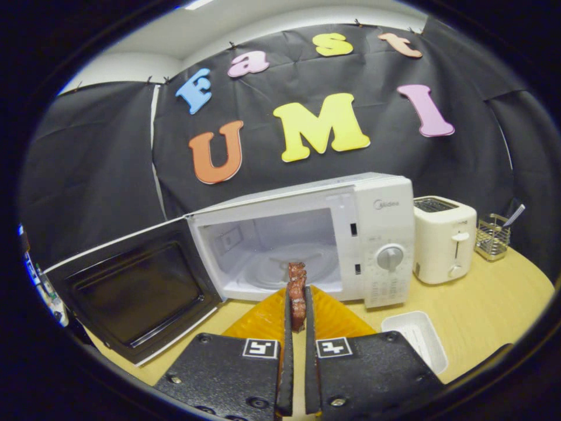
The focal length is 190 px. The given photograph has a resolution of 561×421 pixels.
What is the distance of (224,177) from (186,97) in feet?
2.143

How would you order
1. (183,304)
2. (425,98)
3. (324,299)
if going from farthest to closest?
(425,98)
(183,304)
(324,299)

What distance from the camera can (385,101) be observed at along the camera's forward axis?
548 millimetres

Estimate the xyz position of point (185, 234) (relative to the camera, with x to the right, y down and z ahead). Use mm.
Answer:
(-192, 53, 343)

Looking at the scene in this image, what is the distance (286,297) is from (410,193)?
0.685 ft

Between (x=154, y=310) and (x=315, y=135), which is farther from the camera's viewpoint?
(x=315, y=135)

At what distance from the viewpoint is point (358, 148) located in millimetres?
631

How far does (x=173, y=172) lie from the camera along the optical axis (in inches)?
33.94

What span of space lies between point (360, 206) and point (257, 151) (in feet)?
2.075

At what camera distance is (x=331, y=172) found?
0.684 metres

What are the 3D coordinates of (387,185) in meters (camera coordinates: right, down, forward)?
(0.137, -0.037, 0.212)

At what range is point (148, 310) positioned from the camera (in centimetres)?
23.4

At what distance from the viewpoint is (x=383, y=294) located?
242mm

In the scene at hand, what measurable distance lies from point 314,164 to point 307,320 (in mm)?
682

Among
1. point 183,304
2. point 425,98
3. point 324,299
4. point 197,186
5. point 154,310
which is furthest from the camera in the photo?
point 197,186

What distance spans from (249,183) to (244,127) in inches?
11.74

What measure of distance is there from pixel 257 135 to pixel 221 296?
2.291 feet

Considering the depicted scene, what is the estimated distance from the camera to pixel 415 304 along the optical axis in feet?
0.779

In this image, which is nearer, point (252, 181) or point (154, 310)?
point (154, 310)

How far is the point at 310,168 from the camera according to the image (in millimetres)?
710

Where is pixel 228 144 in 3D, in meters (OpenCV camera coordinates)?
(-0.233, -0.332, 0.771)

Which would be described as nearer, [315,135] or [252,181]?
[315,135]

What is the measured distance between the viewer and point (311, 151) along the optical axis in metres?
0.698
